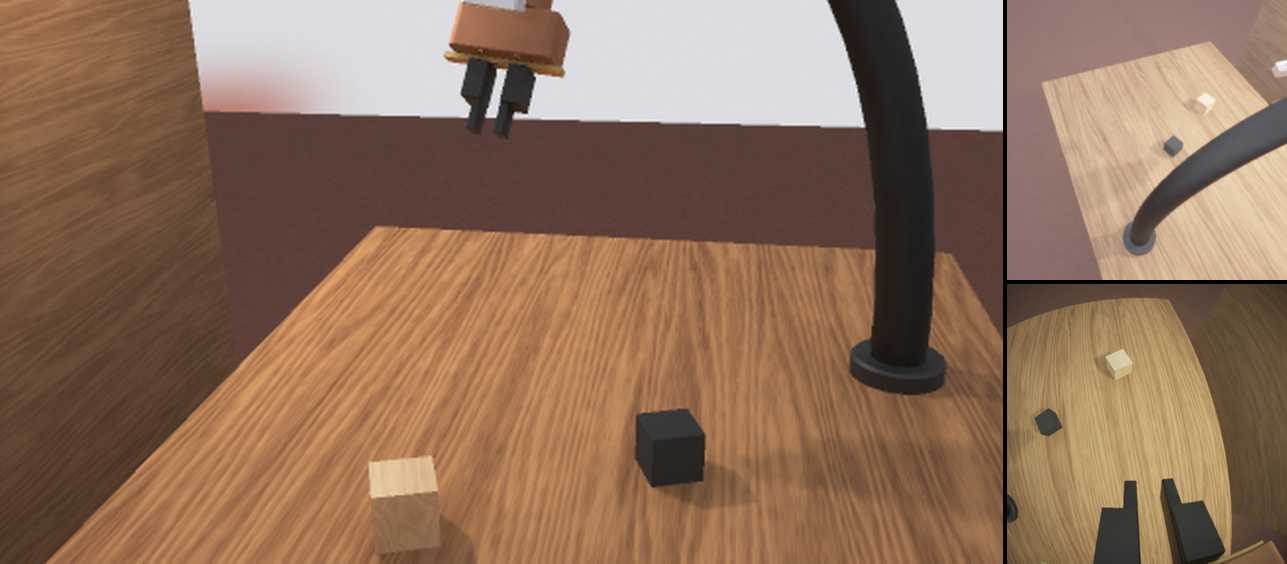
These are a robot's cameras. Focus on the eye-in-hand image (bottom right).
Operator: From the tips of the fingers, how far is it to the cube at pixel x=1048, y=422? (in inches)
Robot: 11.6 inches
